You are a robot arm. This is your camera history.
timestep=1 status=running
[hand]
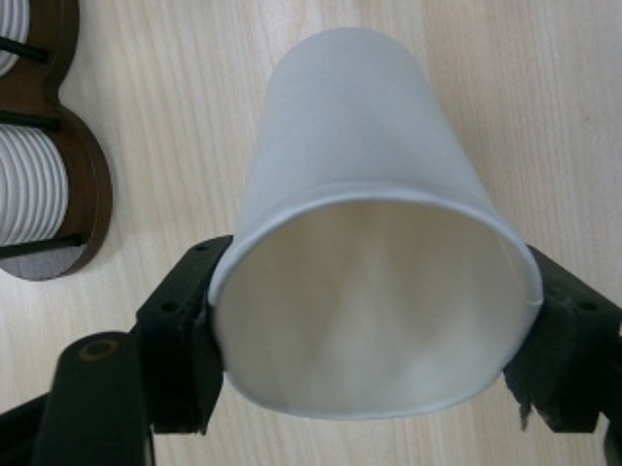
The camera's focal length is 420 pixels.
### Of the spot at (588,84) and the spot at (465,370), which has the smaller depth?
The spot at (465,370)

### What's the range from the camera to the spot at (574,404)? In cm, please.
Around 6.7 cm

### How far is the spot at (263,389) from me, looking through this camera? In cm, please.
Around 8.5 cm

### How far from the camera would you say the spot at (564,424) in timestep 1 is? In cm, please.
Around 6.8 cm

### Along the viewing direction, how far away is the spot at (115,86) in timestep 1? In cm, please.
Around 23.4 cm

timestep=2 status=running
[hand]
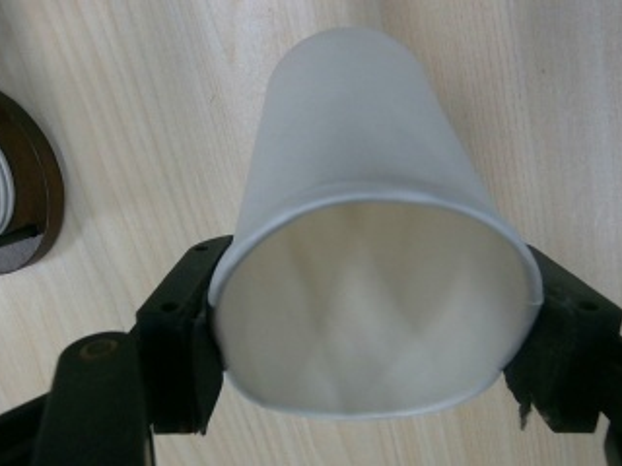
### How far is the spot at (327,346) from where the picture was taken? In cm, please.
Around 9.1 cm

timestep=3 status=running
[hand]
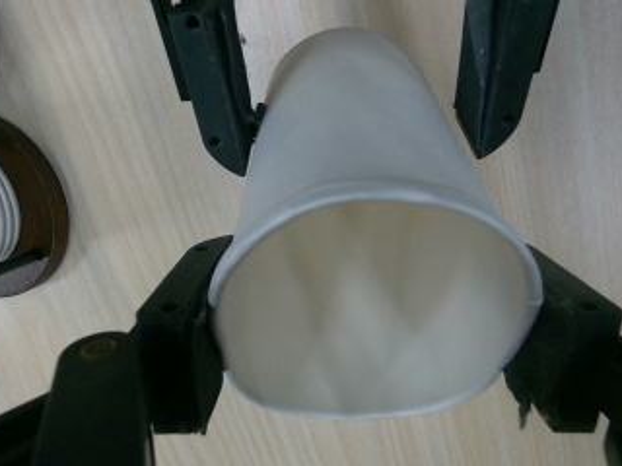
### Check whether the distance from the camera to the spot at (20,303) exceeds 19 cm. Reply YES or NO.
YES

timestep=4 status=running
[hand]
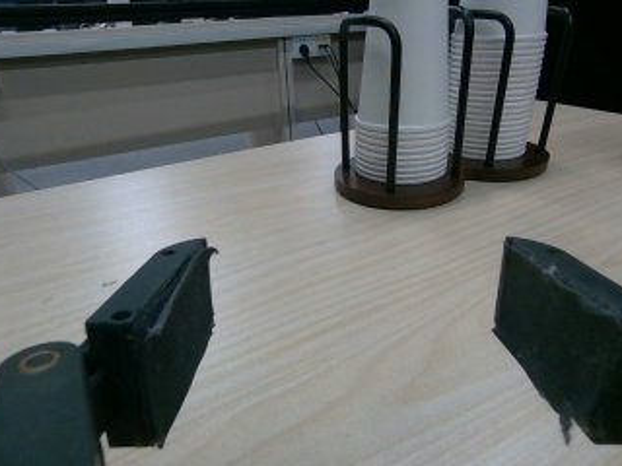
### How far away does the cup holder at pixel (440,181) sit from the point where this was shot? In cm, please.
Around 32.6 cm

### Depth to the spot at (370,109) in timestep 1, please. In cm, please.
Around 7.2 cm

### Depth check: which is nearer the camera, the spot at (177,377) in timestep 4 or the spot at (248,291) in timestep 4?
The spot at (177,377) in timestep 4

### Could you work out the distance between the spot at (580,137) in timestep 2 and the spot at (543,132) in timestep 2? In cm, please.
Around 1.4 cm

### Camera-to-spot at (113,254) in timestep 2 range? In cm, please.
Around 23.7 cm

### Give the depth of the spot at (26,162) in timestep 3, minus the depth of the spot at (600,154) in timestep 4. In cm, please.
-17.6 cm

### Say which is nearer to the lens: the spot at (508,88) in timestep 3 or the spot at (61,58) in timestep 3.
The spot at (508,88) in timestep 3

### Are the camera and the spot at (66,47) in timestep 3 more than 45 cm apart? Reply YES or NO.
NO

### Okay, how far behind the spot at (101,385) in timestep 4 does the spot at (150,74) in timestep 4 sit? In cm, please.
Around 143.9 cm

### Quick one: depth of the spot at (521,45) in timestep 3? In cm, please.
Around 8.5 cm

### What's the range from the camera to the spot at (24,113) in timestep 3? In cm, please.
Around 22.7 cm

